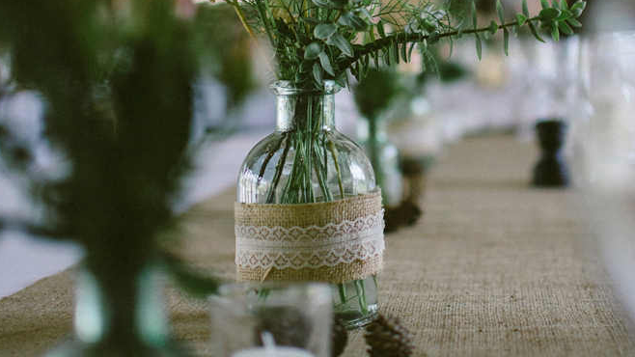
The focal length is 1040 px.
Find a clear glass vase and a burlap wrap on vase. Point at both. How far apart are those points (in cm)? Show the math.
Clear glass vase: pixel (313, 176), depth: about 68.5 cm
Burlap wrap on vase: pixel (310, 240), depth: about 66.6 cm
Difference across the image: about 3.9 cm
Depth difference = 68.5 - 66.6 = 1.9 cm
Distance = sqrt(difference across the image^2 + depth difference^2) = sqrt(3.9^2 + 1.9^2) = 4.3 cm
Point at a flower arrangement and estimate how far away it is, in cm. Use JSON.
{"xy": [317, 15], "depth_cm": 66.1}
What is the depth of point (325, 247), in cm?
66.9
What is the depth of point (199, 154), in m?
0.54
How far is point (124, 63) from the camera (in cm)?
51.8
